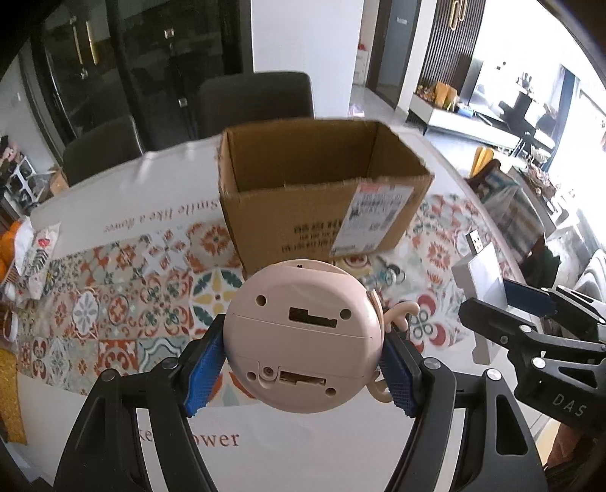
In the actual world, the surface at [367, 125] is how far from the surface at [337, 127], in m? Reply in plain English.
The direct distance between the surface at [367, 125] and the surface at [337, 127] works out to 0.048 meters.

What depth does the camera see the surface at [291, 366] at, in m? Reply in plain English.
In camera coordinates, the surface at [291, 366] has a depth of 0.076 meters.

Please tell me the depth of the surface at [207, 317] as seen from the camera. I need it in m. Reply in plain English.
Relative to the camera, the surface at [207, 317] sits at a depth of 0.283 meters.

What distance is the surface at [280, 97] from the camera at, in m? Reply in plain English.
As far as I can tell, the surface at [280, 97] is 0.588 meters from the camera.

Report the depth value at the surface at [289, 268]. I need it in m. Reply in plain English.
The range from the camera to the surface at [289, 268] is 0.082 meters.

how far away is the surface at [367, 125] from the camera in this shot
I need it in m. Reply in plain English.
The surface at [367, 125] appears at a camera distance of 0.291 meters.

